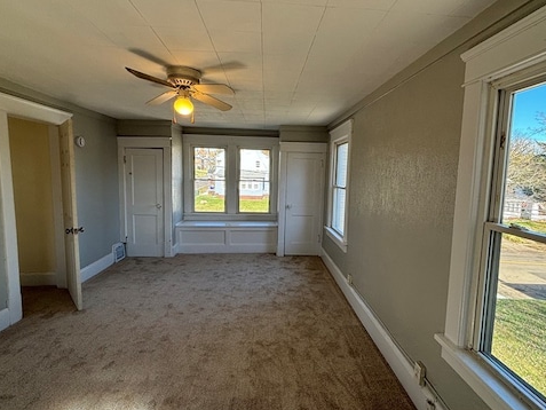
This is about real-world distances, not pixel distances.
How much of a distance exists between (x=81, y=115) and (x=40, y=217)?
141cm

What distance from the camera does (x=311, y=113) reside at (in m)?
3.95

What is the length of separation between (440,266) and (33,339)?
10.9ft

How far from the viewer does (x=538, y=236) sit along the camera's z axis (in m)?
1.11

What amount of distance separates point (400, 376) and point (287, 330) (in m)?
1.07

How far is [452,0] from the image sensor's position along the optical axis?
48.2 inches

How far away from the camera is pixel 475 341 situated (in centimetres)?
142

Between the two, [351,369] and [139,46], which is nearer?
[139,46]

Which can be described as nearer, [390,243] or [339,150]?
[390,243]

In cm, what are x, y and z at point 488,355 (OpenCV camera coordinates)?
(105, 73, 137)

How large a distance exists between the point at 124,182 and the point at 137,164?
14.8 inches

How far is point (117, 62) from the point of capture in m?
2.20

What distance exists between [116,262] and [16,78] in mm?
2929

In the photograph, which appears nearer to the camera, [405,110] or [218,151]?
[405,110]

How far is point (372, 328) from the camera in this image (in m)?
2.60

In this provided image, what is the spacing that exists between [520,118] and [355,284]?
7.79 ft

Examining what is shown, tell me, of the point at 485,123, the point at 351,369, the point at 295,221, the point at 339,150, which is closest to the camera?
the point at 485,123

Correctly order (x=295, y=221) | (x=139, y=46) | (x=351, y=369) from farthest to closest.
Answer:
(x=295, y=221) → (x=351, y=369) → (x=139, y=46)

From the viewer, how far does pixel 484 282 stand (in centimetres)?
136

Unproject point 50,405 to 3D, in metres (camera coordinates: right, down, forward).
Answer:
(-1.39, 1.26, 1.94)

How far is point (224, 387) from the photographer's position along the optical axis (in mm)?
2079

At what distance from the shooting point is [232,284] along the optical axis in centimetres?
399

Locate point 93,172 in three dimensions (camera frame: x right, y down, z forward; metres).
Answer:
(-2.50, -0.46, 4.25)
